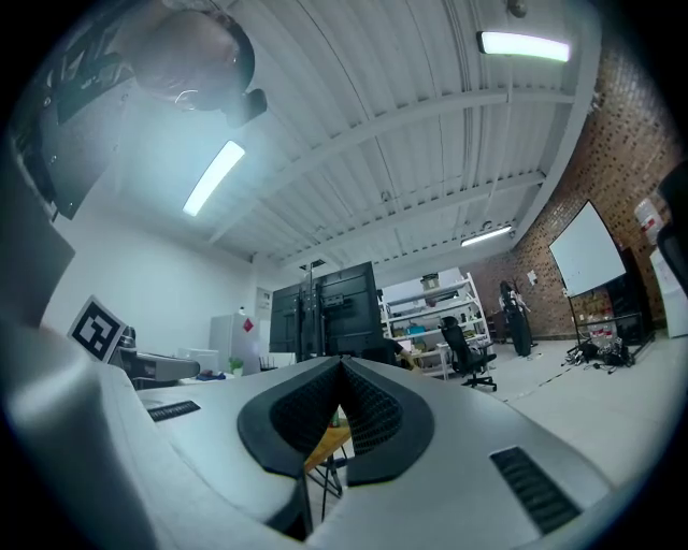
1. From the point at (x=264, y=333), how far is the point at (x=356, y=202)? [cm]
~281.5cm
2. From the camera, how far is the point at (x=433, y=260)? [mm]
~4083mm
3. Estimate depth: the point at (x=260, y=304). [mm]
~2905mm
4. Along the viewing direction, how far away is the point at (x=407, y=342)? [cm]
~274.2cm
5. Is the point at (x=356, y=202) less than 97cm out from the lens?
no
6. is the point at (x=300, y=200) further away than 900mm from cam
yes
